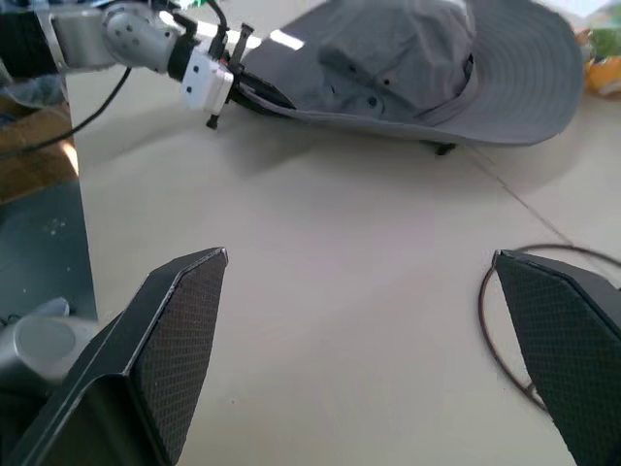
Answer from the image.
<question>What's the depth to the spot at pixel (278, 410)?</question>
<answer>253 millimetres.</answer>
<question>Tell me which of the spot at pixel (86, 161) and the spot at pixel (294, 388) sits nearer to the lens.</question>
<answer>The spot at pixel (294, 388).</answer>
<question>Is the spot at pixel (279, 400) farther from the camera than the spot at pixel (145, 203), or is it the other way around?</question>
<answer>The spot at pixel (145, 203).</answer>
